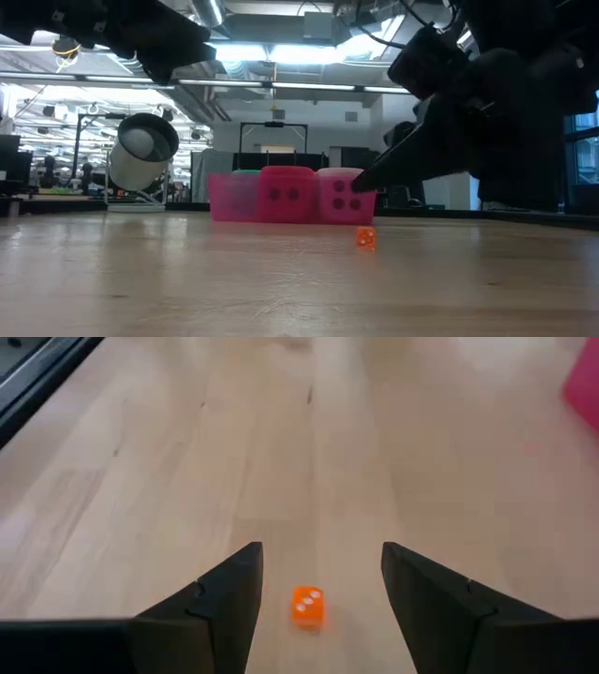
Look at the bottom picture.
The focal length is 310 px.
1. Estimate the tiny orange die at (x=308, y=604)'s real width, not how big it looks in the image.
Approximately 1.5 cm
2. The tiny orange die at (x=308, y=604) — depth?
Approximately 13.9 cm
